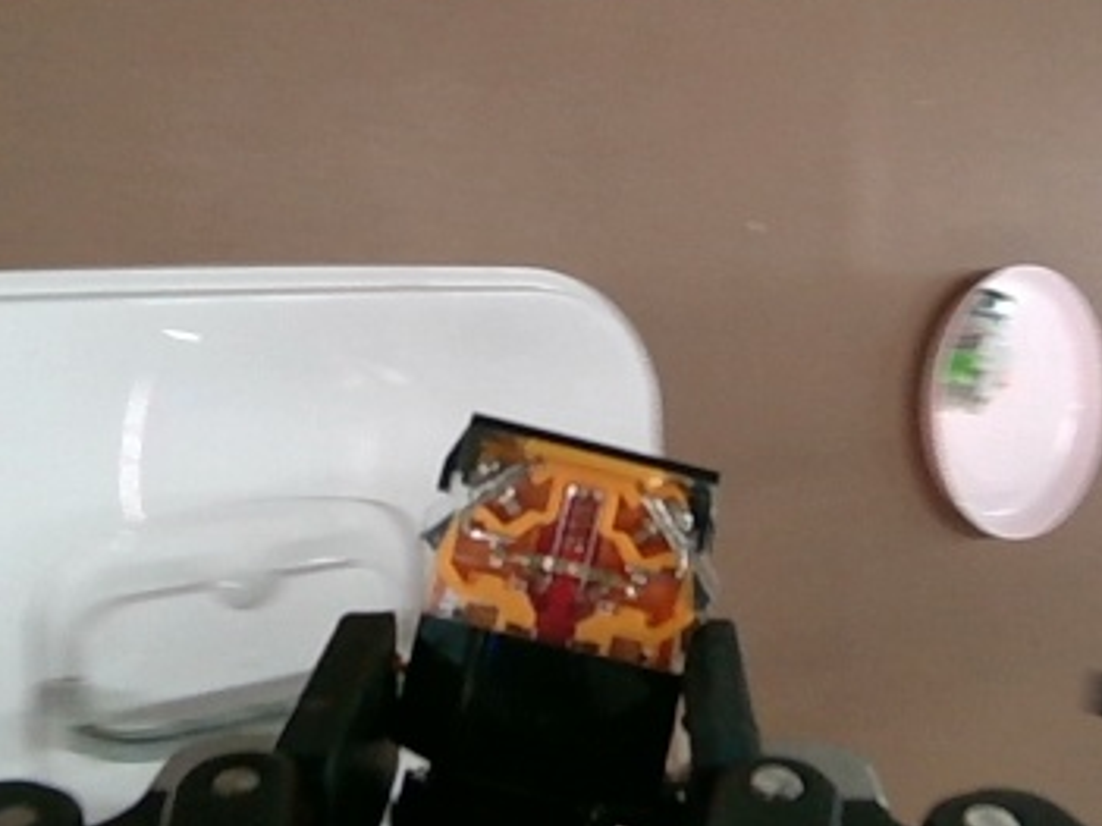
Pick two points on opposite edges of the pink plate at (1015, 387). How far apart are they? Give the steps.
Actual size ≈ 18.1 cm
Edges: (1015, 268), (1015, 538)
Apparent size = 538 - 268 = 270 px
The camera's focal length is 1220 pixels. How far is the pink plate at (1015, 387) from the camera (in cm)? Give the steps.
Distance from the camera = focal length · actual size / apparent size = 1220 · 18.1 / 270 = 81.8 cm
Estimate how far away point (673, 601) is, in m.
0.143
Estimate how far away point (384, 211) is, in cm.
55.8
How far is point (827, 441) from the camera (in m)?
0.723
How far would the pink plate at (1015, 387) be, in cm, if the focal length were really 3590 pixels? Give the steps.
Distance from the camera = focal length · actual size / apparent size = 3590 · 18.1 / 270 = 240.7 cm
